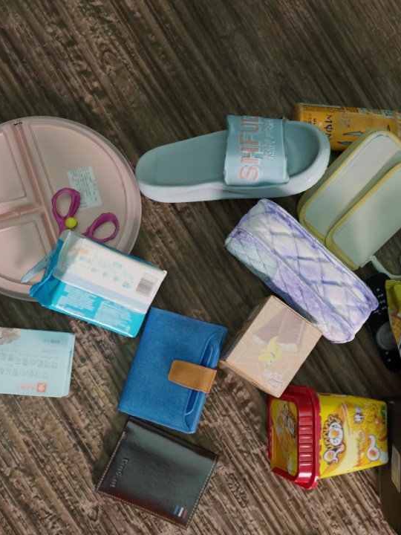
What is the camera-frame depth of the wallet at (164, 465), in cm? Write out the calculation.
Edge pixels: (112, 453), (203, 495)
Real size across the line of sight ≈ 12.0 cm
Size in the image = √((203 - 112)² + (495 - 453)²) = 100 px
Focal length ≈ 680 px
Depth = focal length · real size / size in the image = 680 · 12.0 / 100 = 81.6 cm
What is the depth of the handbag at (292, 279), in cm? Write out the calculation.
Edge pixels: (242, 217), (362, 327)
Real size across the line of sight ≈ 19.6 cm
Size in the image = √((362 - 242)² + (327 - 217)²) = 163 px
Depth = focal length · real size / size in the image = 680 · 19.6 / 163 = 81.8 cm
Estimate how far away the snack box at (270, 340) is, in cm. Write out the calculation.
Edge pixels: (294, 310), (246, 381)
Real size across the line of sight ≈ 10.4 cm
Size in the image = √((294 - 246)² + (381 - 310)²) = 86 px
Depth = focal length · real size / size in the image = 680 · 10.4 / 86 = 82.2 cm
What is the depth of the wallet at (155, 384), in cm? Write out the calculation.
Edge pixels: (188, 316), (155, 423)
Real size across the line of sight ≈ 13.4 cm
Size in the image = √((188 - 155)² + (423 - 316)²) = 112 px
Depth = focal length · real size / size in the image = 680 · 13.4 / 112 = 81.4 cm
